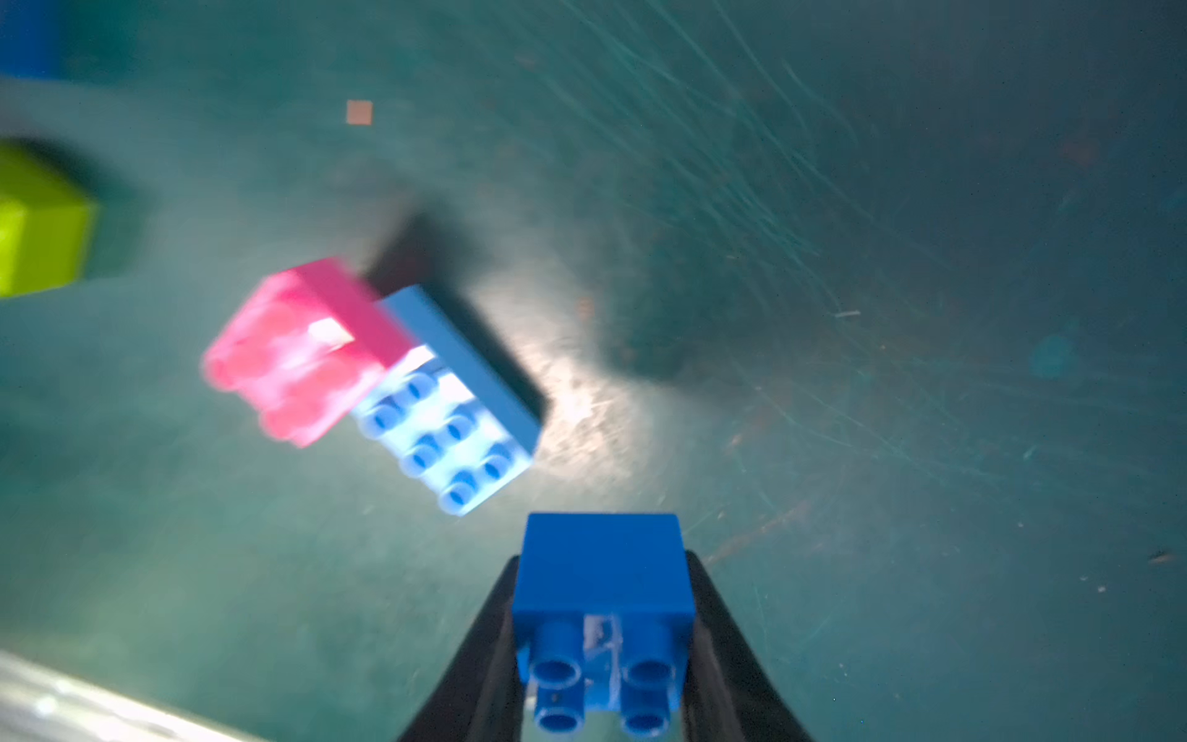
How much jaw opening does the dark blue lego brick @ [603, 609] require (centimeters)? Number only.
3.0

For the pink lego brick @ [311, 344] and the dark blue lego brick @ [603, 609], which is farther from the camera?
pink lego brick

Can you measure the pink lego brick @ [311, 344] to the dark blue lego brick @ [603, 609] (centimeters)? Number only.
8.7

